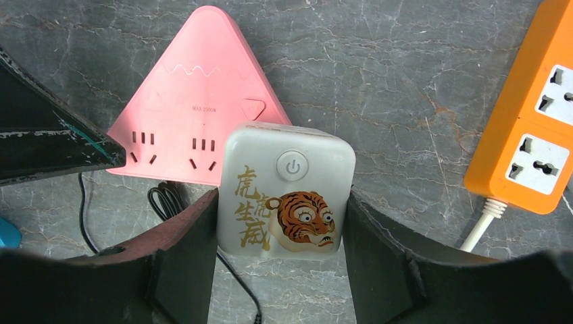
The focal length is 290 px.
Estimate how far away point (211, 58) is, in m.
0.183
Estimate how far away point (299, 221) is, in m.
0.124
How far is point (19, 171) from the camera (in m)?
0.147
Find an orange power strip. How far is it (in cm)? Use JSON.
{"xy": [519, 169], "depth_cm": 19.9}
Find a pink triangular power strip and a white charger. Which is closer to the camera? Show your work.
Pink triangular power strip: at (205, 91), depth ≈ 18.8 cm
White charger: at (289, 163), depth ≈ 12.1 cm
Compare the depths: 12.1 < 18.8
Closer: white charger
